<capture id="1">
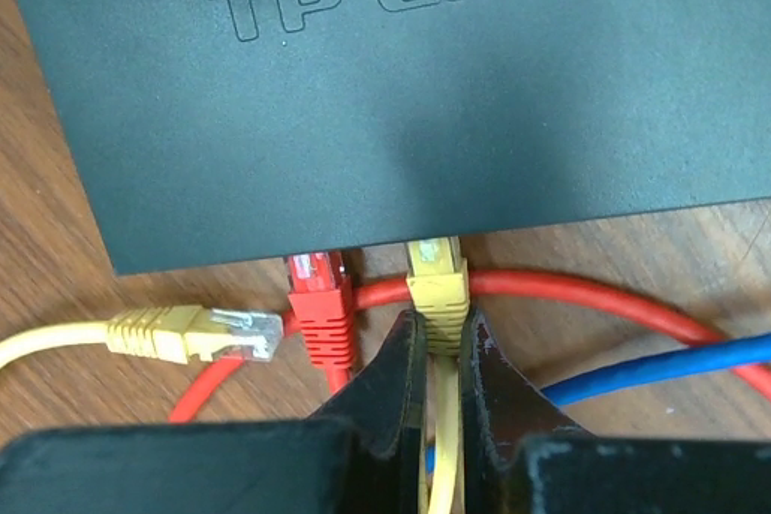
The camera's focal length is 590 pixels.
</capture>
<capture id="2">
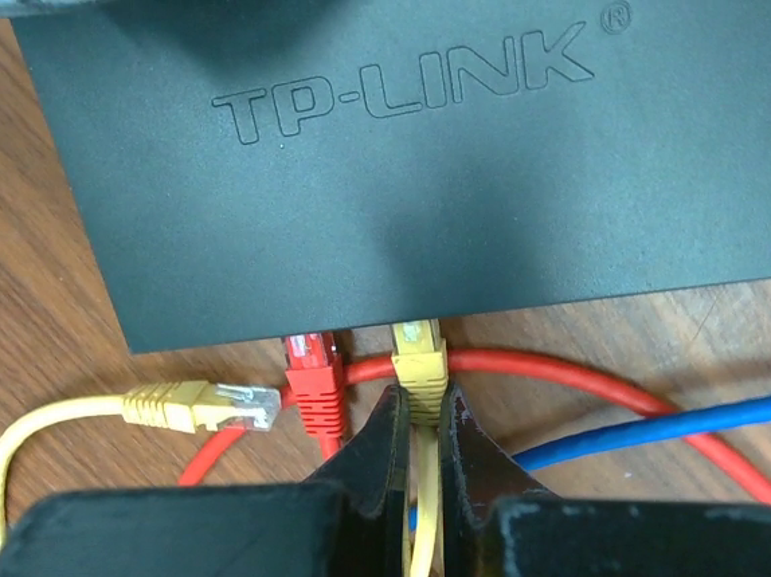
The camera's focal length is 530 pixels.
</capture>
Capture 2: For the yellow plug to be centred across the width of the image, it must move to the right.
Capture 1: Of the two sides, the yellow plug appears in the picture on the left.
